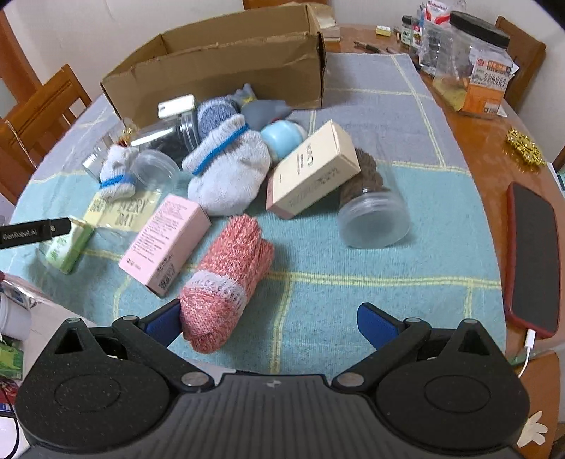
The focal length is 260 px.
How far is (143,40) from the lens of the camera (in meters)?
1.008

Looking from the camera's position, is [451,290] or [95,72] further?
[95,72]

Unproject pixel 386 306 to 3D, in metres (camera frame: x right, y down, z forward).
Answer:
(0.081, 0.045, 0.172)

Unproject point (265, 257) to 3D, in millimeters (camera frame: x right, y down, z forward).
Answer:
(-5, 9, 172)

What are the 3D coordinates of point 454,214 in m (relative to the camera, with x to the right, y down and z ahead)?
(0.165, -0.026, 0.198)

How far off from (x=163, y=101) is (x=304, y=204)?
243mm

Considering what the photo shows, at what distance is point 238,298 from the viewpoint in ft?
0.473

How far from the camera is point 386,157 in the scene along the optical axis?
0.241 meters

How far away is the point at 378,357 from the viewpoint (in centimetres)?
6.5

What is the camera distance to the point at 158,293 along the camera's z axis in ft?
0.632

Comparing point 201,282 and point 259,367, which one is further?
point 259,367

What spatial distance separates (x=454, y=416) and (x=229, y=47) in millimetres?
319

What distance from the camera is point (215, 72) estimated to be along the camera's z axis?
0.822 ft

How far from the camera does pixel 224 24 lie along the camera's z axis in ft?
1.138

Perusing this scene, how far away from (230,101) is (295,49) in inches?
3.58

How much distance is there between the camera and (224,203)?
8.16 inches

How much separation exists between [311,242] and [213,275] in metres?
0.091

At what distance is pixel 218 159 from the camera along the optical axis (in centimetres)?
20.1

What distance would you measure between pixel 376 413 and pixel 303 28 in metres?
0.515

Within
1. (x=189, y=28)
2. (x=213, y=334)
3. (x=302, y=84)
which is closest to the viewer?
(x=213, y=334)

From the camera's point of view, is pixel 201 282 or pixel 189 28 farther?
pixel 189 28

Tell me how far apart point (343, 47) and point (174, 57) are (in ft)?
1.211

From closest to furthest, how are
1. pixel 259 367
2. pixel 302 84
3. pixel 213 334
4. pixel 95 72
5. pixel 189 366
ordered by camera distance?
pixel 189 366 < pixel 213 334 < pixel 259 367 < pixel 302 84 < pixel 95 72
